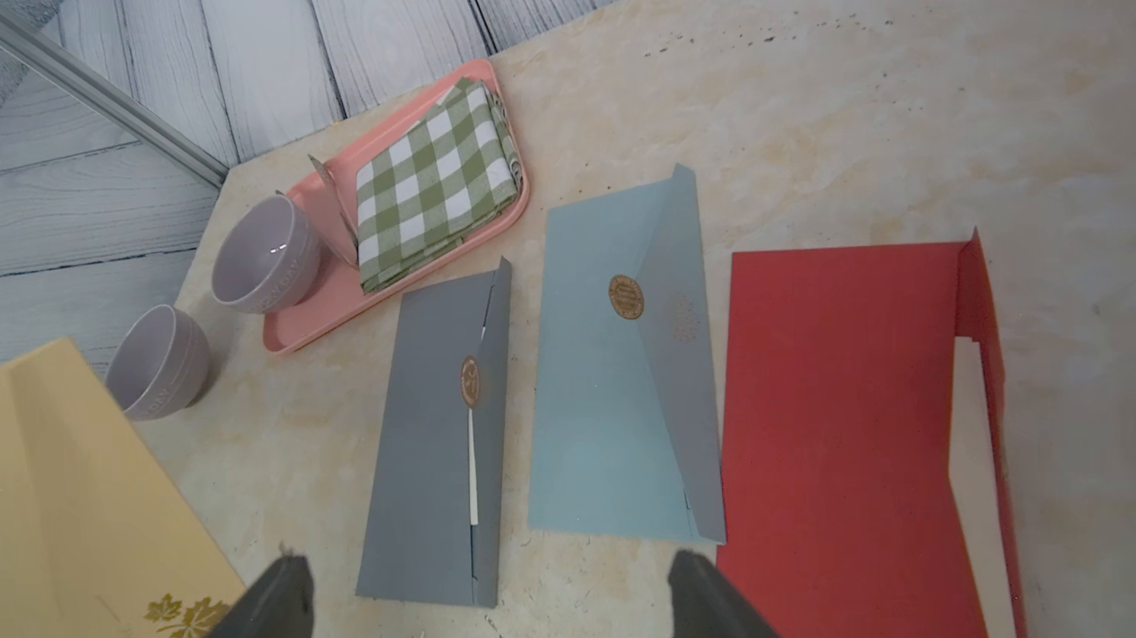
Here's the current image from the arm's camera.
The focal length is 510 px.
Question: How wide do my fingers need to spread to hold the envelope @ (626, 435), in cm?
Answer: 10.8 cm

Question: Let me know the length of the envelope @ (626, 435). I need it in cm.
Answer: 21.2 cm

